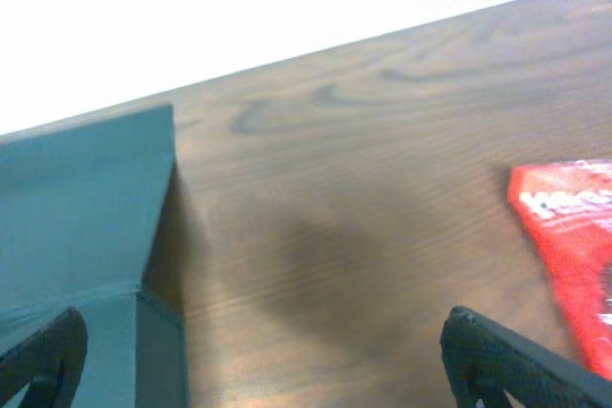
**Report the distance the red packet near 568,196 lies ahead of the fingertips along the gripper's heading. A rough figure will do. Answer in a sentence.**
For the fingertips to be even with the red packet near 568,196, the arm must advance 7 in.

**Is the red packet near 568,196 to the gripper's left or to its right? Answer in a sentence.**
In the photo, the red packet near 568,196 is found to the right of the gripper.

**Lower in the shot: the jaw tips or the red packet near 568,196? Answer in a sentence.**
In the shot, the jaw tips appear lower than the red packet near 568,196.

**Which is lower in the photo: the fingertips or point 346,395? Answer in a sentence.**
Point 346,395 is lower in the photo.

